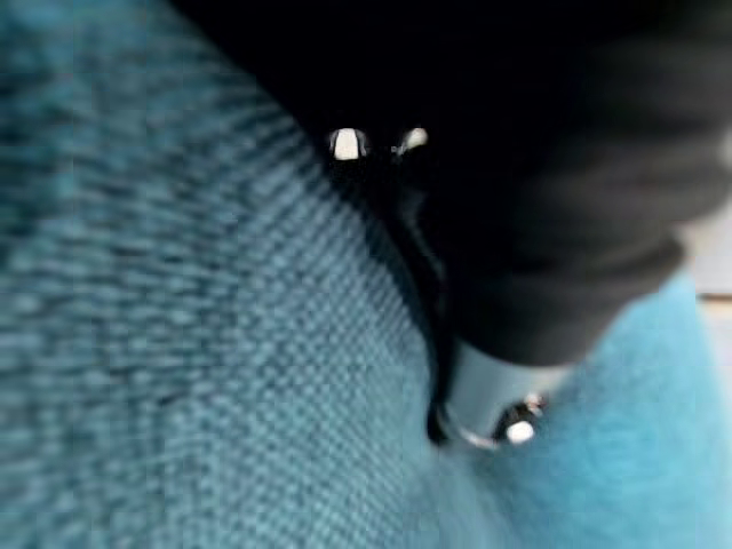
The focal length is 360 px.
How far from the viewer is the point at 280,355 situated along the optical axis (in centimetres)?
5.5

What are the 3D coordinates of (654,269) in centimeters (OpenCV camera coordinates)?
(4.4, -0.4, 5.6)

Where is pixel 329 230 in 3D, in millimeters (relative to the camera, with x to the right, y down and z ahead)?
(-8, -11, 62)

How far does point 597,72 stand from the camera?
4.1 cm

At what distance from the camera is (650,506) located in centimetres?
9.4

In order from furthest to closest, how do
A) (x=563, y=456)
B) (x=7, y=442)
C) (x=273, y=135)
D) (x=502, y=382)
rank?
(x=563, y=456), (x=502, y=382), (x=273, y=135), (x=7, y=442)

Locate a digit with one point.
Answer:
(487, 396)

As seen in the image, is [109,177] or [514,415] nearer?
[109,177]

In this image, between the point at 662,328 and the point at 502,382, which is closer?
the point at 502,382

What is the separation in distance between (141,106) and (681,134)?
0.065 metres

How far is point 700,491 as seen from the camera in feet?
0.304

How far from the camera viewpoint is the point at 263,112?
0.054 m

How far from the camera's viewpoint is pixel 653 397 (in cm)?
9.9

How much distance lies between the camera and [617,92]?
0.137 feet

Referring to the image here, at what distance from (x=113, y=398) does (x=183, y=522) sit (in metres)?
0.017

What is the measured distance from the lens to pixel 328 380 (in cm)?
6.2
